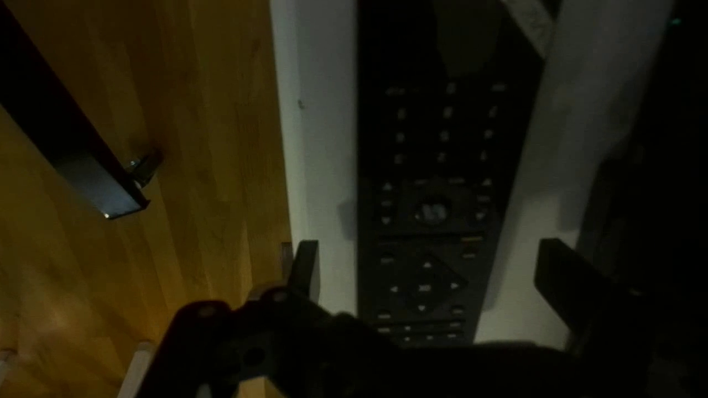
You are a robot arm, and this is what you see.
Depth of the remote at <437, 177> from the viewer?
about 14.9 cm
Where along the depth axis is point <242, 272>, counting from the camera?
about 98.5 cm
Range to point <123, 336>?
about 108.5 cm
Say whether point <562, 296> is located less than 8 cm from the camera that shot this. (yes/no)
no
